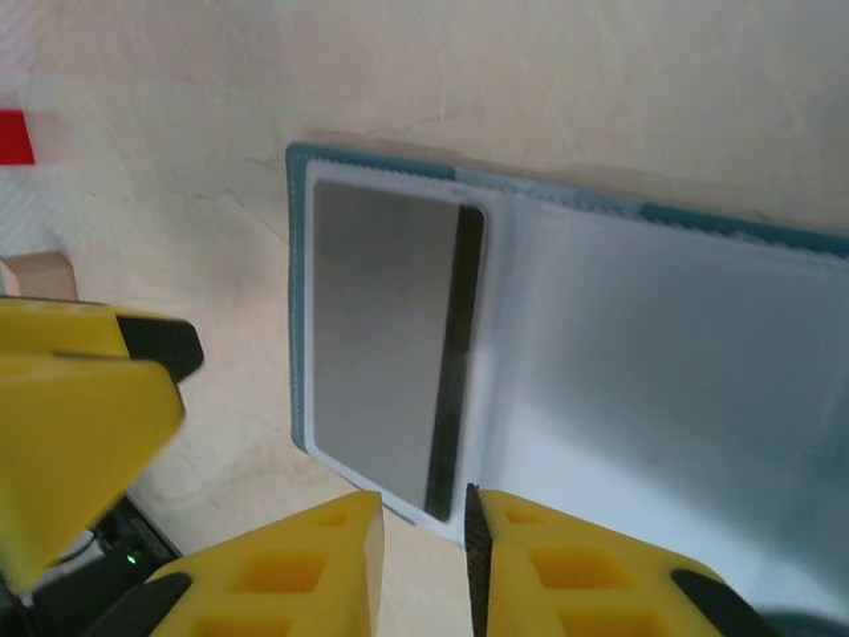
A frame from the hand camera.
**Should the TCP slide left or right to align with the grey credit card at 385,332?
[A] left
[B] right**
A

**How far must I push the gripper forward so the fingertips line up with the grey credit card at 385,332?
[A] 77 mm
[B] 53 mm
[C] 26 mm
[D] 37 mm**
B

